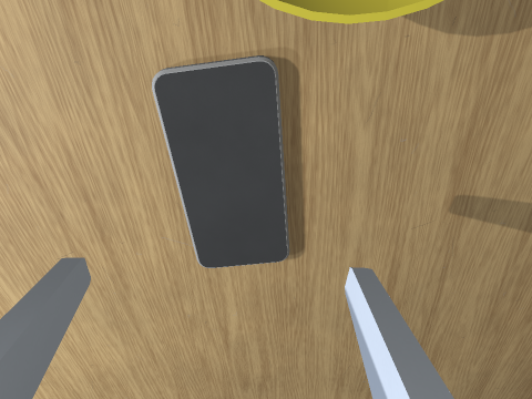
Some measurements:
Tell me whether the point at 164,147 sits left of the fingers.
Yes.
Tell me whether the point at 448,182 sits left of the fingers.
No.
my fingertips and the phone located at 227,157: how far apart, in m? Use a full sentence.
The gap from the gripper tips to the phone located at 227,157 is around 0.098 m.
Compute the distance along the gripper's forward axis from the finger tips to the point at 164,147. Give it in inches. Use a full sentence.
Measured along the approach axis, the fingertips are short of the point at 164,147 by 4.1 in.
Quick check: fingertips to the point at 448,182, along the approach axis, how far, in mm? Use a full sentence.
Counting only the direction the gripper points, the point at 448,182 is ahead of the jaw tips by 110 mm.
